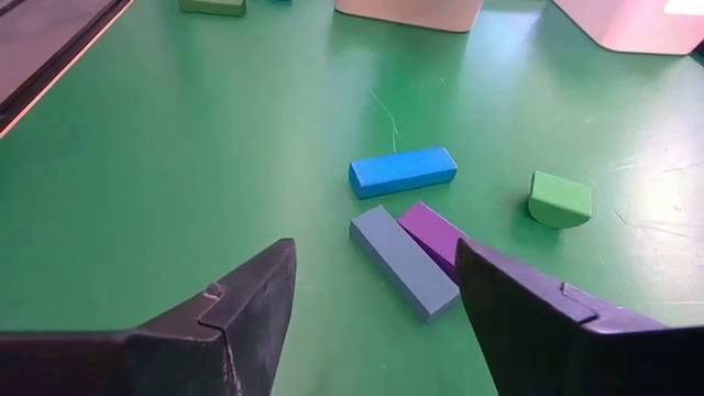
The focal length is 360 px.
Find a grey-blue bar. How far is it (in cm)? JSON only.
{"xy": [409, 273], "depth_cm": 20.0}
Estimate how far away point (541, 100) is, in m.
0.358
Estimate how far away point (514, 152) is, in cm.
30.0
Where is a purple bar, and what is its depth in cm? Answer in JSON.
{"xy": [437, 233], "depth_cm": 21.8}
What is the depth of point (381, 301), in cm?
20.3
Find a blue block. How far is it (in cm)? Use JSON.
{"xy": [402, 172], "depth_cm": 25.3}
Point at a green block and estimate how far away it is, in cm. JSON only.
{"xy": [559, 198], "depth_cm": 23.7}
